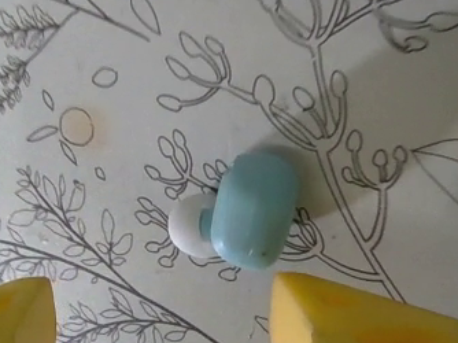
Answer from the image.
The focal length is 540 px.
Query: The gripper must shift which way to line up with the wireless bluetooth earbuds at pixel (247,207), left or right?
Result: Right
